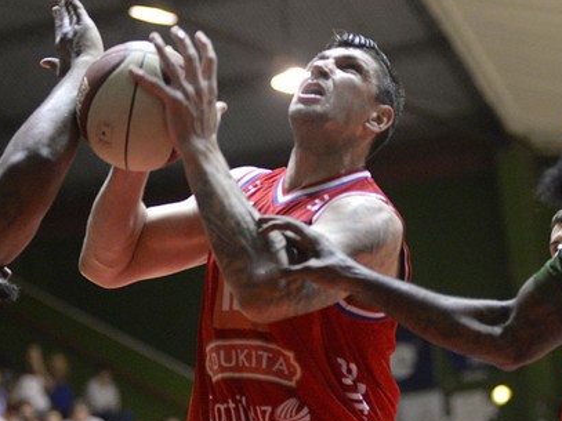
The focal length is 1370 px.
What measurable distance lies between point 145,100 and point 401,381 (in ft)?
56.5

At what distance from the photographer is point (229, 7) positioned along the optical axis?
744 inches

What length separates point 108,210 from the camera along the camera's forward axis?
4.95 metres

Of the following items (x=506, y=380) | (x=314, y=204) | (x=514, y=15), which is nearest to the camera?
(x=314, y=204)

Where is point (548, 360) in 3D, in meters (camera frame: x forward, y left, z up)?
(19.89, -3.90, -2.19)

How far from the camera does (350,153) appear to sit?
4.96 meters

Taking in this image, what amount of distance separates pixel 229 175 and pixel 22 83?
17.2 metres

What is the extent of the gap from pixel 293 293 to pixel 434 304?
1.49 ft

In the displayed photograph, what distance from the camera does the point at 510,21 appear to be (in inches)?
668

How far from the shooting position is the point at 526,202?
20.2 meters

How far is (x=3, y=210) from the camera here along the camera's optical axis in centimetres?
404

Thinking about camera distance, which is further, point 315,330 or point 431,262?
point 431,262

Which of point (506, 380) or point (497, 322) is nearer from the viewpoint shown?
point (497, 322)

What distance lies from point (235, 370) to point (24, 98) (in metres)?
17.1

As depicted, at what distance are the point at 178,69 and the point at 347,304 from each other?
101cm

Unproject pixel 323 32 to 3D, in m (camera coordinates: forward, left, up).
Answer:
(18.93, -0.59, 2.47)

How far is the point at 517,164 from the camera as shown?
20184 millimetres

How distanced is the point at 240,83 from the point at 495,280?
490cm

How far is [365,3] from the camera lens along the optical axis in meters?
18.5

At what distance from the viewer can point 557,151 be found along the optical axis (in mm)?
20012

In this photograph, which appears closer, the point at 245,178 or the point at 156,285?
the point at 245,178

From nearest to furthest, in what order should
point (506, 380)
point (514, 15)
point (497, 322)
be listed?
1. point (497, 322)
2. point (514, 15)
3. point (506, 380)

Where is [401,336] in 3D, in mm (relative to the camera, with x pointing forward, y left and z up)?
(20929, -1841, -1926)
